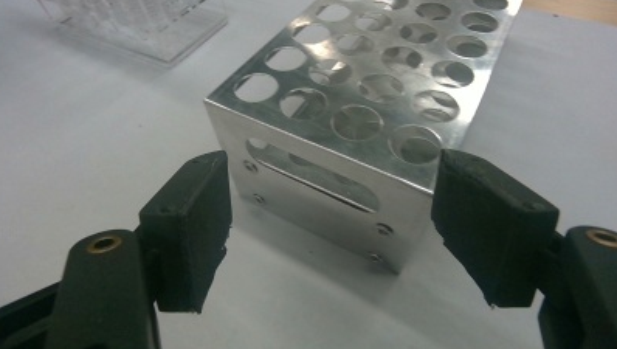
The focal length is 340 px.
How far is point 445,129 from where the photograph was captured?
0.414ft

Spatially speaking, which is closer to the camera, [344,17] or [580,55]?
[344,17]

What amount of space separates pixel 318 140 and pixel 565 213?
15.6cm

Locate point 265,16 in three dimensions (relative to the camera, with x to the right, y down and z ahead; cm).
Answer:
(-4.1, -15.3, 32.5)

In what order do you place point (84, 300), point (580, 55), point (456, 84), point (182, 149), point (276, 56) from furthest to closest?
point (580, 55), point (182, 149), point (276, 56), point (456, 84), point (84, 300)

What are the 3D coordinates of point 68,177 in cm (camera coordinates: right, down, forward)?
(-15.5, 0.2, 21.6)

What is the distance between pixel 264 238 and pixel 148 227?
118 millimetres

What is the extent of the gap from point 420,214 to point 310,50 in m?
0.091

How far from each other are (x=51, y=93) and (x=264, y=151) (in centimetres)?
22.2

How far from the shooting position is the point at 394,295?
0.537 feet

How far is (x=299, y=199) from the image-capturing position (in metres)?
0.166

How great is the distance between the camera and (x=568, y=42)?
11.07 inches

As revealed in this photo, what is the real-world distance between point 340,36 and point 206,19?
0.190 meters

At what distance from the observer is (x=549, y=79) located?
0.254 metres

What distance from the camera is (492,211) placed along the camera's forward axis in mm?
77

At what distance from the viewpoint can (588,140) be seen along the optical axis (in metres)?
0.217

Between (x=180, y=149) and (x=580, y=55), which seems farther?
(x=580, y=55)

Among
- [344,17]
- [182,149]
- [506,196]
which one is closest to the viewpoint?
[506,196]

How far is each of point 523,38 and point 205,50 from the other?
0.275 m

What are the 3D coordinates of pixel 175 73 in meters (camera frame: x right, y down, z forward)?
(-0.109, -0.083, 0.277)

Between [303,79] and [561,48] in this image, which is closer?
[303,79]

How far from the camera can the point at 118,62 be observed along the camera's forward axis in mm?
290

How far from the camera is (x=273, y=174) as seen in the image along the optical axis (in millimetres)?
161
